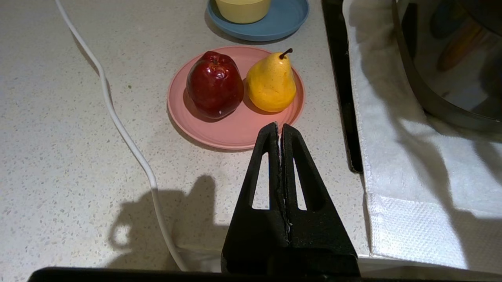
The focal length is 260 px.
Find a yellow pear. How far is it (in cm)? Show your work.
Location: (271, 82)
Edge pixels: (267, 55), (274, 112)
Span in the image = √((274 - 267)² + (112 - 55)²) = 57 px
Physical span ≈ 7.9 cm
Distance = focal length · physical span / span in the image = 260 · 7.9 / 57 = 36.0 cm
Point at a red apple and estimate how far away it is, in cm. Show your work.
Location: (214, 84)
Edge pixels: (197, 109), (235, 62)
Span in the image = √((235 - 197)² + (109 - 62)²) = 60 px
Physical span ≈ 7.8 cm
Distance = focal length · physical span / span in the image = 260 · 7.8 / 60 = 33.8 cm
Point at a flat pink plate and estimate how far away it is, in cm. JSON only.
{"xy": [235, 129], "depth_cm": 36.2}
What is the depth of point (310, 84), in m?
0.411
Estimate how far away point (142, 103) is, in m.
0.390
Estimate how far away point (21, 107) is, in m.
0.385
